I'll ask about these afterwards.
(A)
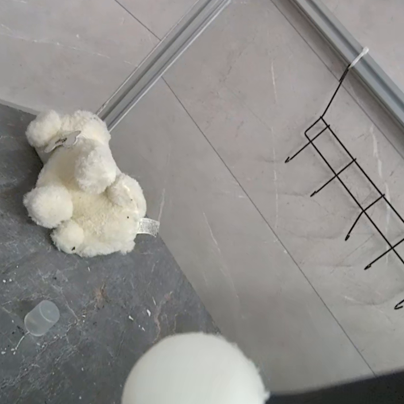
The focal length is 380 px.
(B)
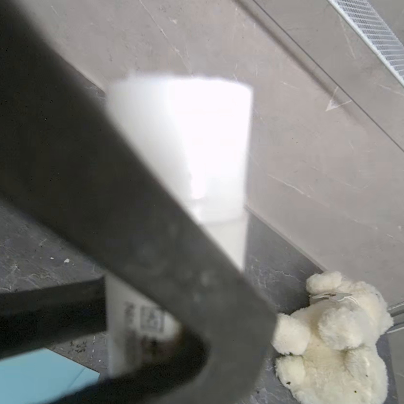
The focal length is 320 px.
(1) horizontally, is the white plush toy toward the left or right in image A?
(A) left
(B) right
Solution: A
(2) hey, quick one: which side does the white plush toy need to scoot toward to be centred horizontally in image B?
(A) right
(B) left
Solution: B
